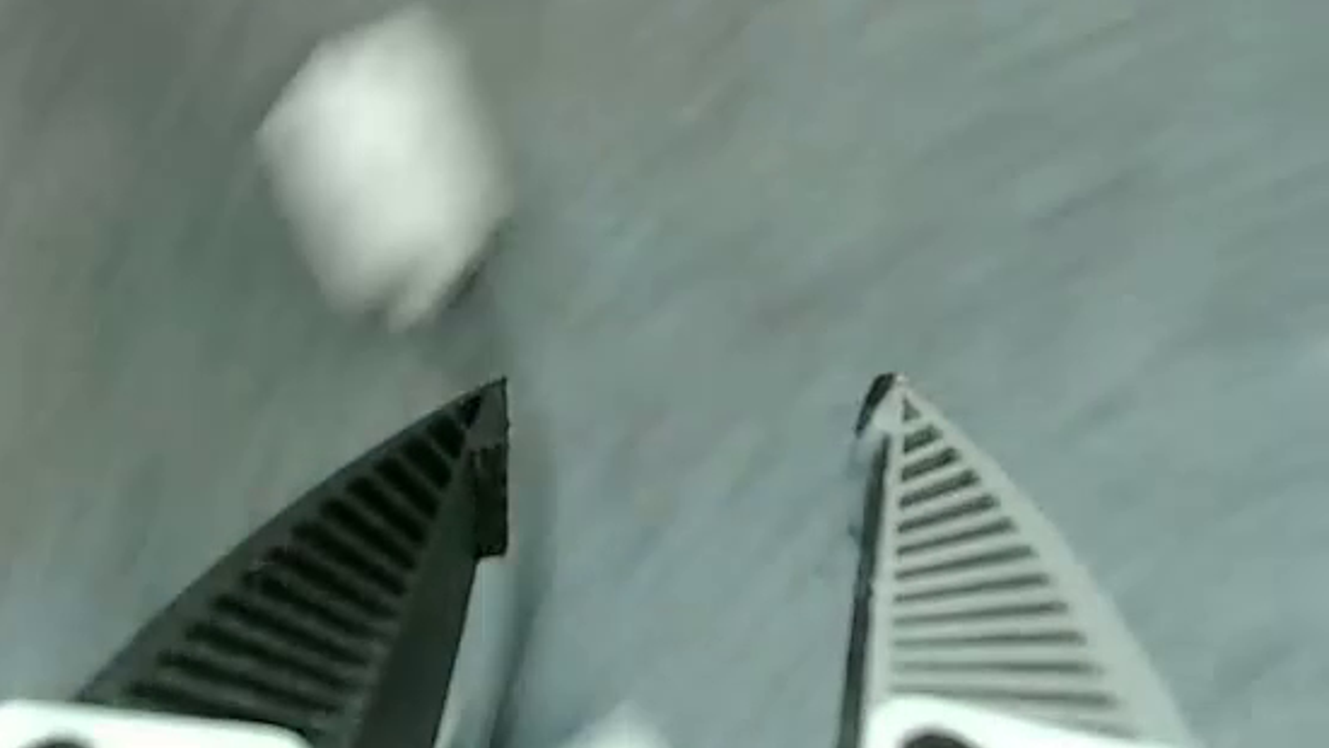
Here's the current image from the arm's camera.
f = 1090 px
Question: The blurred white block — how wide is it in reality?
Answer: 5.2 cm

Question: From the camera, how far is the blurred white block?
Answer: 22.1 cm

